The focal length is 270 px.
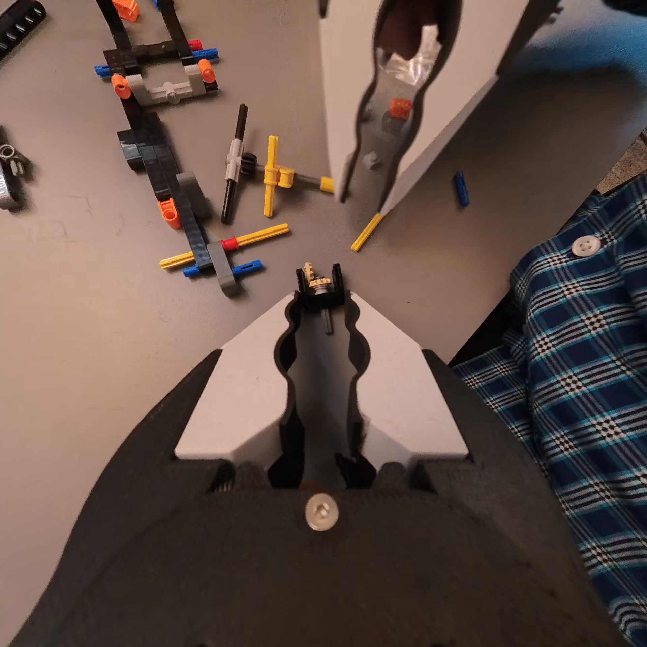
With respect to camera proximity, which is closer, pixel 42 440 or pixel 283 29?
pixel 42 440

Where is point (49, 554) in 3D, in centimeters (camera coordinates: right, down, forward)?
(-11.9, 10.0, 11.8)

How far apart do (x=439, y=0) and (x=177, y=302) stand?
0.574ft

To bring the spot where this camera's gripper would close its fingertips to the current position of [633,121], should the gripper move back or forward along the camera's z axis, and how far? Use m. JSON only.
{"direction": "forward", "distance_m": 0.068}

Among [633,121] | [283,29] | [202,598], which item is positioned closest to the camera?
[202,598]

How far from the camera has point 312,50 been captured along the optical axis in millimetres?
191

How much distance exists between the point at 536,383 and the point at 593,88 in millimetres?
263

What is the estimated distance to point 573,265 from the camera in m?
0.138

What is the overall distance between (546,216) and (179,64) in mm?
265

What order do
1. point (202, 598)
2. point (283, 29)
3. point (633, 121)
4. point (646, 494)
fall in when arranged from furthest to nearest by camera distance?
point (633, 121) > point (283, 29) > point (646, 494) > point (202, 598)

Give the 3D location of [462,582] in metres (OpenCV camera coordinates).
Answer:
(0.021, 0.039, 0.041)

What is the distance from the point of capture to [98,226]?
148 mm

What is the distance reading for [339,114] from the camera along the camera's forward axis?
0.376 feet

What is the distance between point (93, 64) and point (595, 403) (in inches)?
12.80

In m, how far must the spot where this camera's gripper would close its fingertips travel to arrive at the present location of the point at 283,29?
0.197

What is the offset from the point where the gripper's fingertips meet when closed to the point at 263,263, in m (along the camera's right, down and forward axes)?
(-0.035, -0.019, 0.005)

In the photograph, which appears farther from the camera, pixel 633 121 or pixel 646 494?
pixel 633 121

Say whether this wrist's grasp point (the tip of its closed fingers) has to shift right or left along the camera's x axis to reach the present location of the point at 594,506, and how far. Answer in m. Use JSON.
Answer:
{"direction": "right", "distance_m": 0.120}

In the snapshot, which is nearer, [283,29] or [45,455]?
[45,455]

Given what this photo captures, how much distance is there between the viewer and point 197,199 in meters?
0.139

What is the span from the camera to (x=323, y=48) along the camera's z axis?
0.104 m

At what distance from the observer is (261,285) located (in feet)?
0.507

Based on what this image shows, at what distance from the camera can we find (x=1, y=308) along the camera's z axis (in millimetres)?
134

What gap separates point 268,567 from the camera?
4.3cm

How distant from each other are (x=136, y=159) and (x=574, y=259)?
0.241 metres

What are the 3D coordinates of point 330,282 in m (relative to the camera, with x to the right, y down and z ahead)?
(0.004, -0.023, 0.149)

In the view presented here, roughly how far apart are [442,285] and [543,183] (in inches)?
4.59
